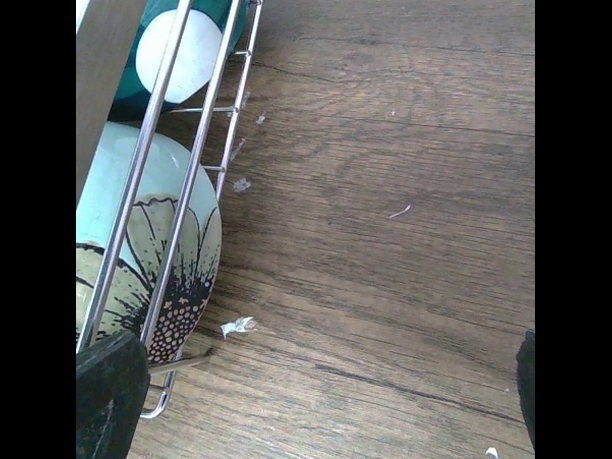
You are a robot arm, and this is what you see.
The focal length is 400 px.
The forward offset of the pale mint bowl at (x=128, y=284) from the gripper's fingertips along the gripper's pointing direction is 0.034 m.
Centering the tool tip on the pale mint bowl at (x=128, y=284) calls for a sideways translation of 0.066 m left.
